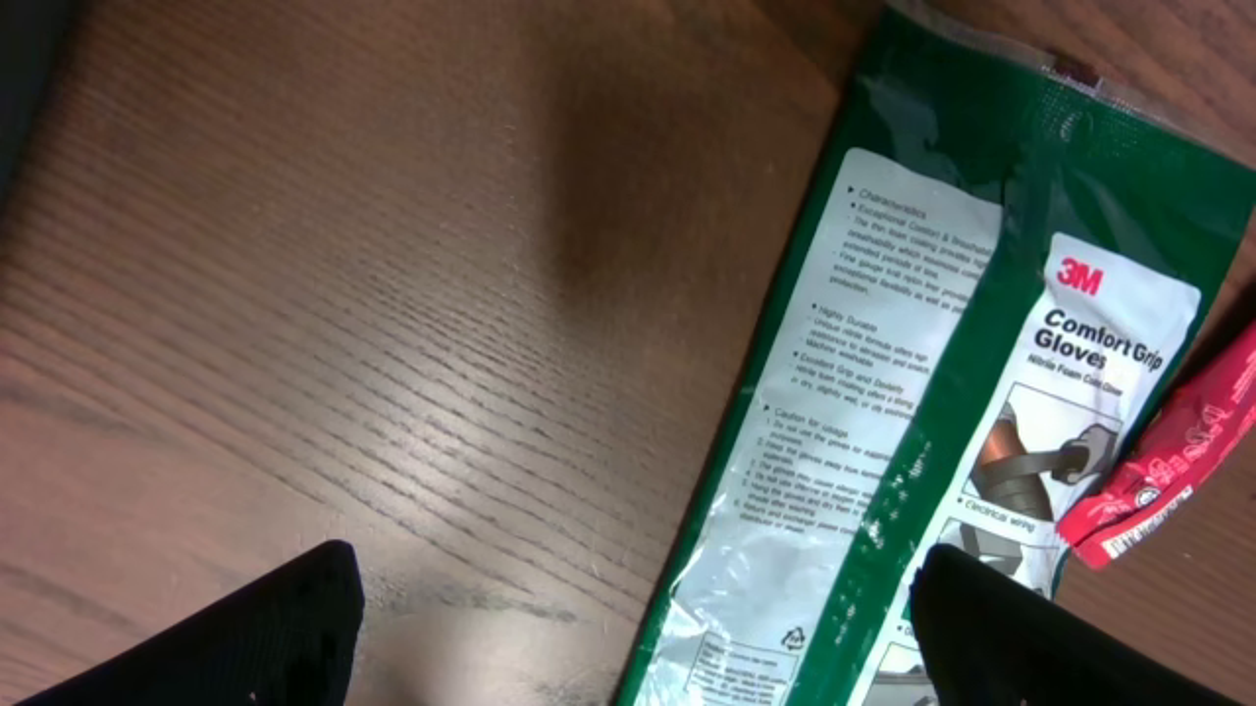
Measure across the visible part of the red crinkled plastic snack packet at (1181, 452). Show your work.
Real span ≈ 2.5 cm
Edges: (1150, 425), (1207, 476)
Apparent span = √((1207 − 1150)² + (476 − 425)²) = 76 px
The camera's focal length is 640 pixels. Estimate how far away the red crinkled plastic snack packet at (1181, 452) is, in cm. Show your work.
Distance from the camera = focal length × real span / apparent span = 640 × 2.5 / 76 = 21.1 cm
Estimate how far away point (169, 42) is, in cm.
17.4
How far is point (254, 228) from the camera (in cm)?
18.6
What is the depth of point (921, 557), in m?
0.205
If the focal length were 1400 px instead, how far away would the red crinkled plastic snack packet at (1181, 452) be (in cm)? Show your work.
Distance from the camera = focal length × real span / apparent span = 1400 × 2.5 / 76 = 46.1 cm
